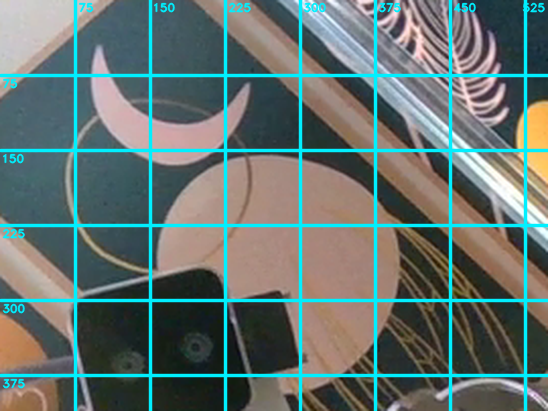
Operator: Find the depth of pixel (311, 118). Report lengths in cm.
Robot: roughly 88.5 centimeters
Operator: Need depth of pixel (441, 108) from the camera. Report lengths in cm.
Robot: roughly 87.6 centimeters
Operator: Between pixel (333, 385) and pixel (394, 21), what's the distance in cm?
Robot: roughly 38.3 centimeters
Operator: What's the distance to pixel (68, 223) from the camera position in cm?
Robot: roughly 82.0 centimeters
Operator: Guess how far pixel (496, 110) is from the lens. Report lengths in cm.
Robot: roughly 83.6 centimeters
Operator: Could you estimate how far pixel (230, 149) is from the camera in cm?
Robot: roughly 86.4 centimeters
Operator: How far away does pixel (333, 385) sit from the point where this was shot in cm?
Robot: roughly 80.5 centimeters
